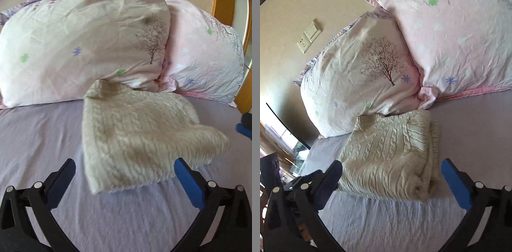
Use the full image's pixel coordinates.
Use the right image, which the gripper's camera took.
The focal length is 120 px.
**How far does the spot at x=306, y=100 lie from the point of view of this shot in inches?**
17.9

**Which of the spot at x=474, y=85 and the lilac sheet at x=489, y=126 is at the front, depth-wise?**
lilac sheet at x=489, y=126

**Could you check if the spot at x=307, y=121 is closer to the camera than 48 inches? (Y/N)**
Y

